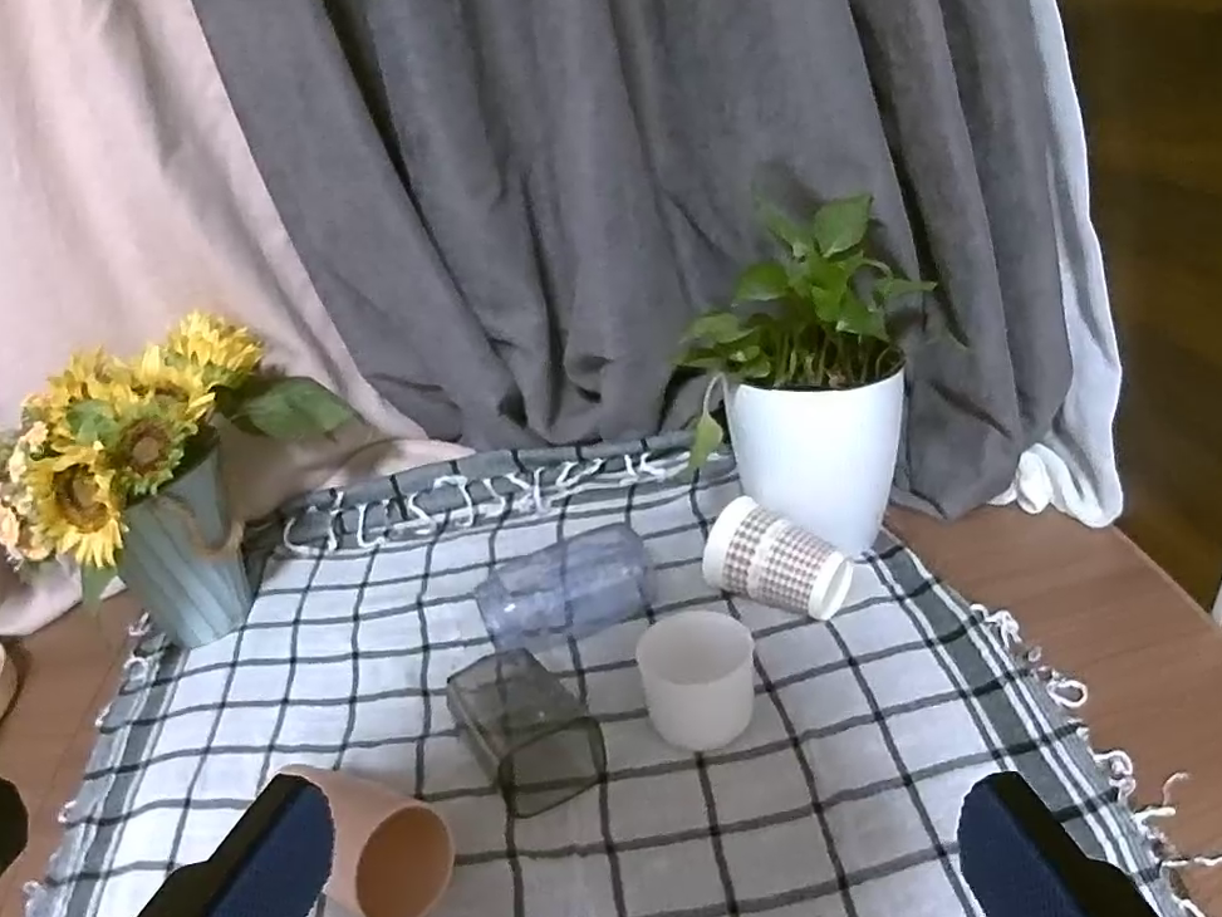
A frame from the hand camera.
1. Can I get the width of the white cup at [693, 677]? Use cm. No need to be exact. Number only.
7
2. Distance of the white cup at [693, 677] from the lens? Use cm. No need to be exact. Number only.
43
